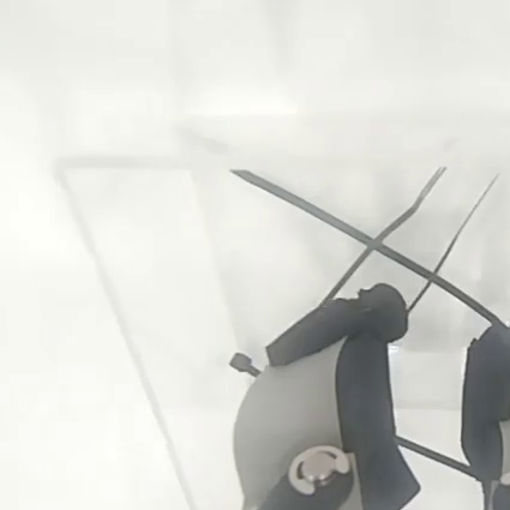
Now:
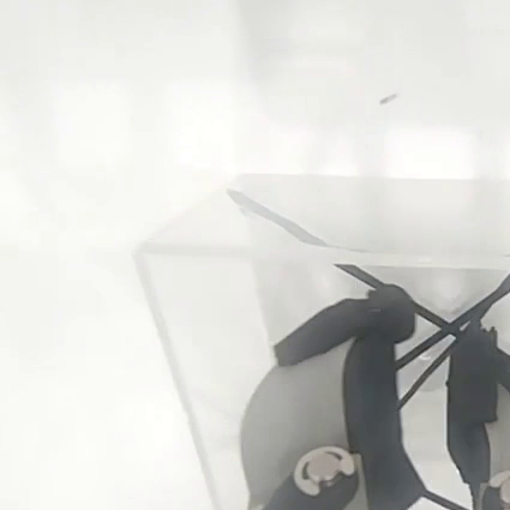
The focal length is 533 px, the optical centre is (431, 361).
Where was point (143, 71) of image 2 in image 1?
[154, 104]
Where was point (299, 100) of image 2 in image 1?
[293, 125]
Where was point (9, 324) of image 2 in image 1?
[36, 334]
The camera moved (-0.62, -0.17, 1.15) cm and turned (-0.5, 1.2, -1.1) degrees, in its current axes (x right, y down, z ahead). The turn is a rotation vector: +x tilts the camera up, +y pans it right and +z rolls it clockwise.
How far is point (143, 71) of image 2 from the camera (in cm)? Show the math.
In image 1: (154, 104)
Lens distortion: small
Corrected for the turn = (154, 104) rotated by (0.5, -1.2, 1.1) degrees = (144, 90)
Parallax in y = 90 - 71 = 19 px
Pixels from centre = 90 - 361 = -271 px
Depth = (focal length × move down - pixels from centre × move ahead) / parallax = (533 × (-0.17) - (-271) × 1.15) / 19 = (-90.61 - (-311.65)) / 19 = 221.04 / 19 = 11.6 cm
